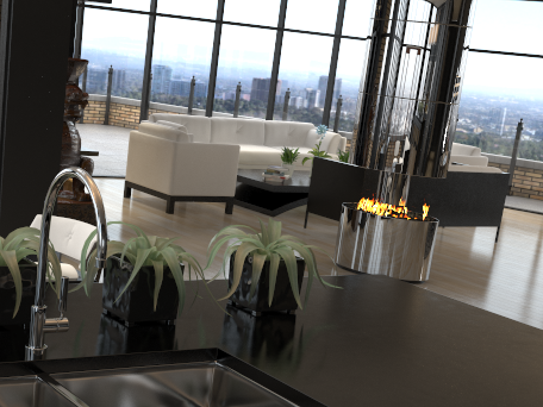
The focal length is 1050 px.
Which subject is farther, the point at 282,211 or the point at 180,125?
the point at 180,125

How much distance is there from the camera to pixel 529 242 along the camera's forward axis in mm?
12037

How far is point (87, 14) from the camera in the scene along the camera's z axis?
12744 millimetres

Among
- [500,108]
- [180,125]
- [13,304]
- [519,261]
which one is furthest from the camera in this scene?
[500,108]

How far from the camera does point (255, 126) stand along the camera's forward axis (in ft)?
46.1

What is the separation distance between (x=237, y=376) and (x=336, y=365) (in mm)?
229

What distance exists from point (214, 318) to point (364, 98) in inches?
254

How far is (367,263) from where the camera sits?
8.95 m

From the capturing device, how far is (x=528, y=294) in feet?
29.8

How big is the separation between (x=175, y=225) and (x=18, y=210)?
2361 millimetres

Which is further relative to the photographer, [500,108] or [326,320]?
[500,108]

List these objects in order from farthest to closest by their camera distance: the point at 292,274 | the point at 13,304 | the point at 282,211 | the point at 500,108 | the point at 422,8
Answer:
the point at 500,108 → the point at 282,211 → the point at 422,8 → the point at 292,274 → the point at 13,304

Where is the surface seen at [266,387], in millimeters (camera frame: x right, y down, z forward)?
(-10, 399, 2272)

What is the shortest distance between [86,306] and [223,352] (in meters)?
0.44

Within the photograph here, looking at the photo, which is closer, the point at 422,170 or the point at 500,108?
the point at 422,170

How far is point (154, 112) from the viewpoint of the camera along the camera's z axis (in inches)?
532

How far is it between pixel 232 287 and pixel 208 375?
319mm

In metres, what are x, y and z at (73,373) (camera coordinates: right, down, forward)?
(-0.42, 0.36, 2.21)

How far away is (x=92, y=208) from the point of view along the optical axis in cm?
916

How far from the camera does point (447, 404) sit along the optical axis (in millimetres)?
2225

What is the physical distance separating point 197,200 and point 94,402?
29.3 feet

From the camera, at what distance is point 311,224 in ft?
37.5

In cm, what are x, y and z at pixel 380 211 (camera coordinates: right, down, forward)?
(90, 7, 896)
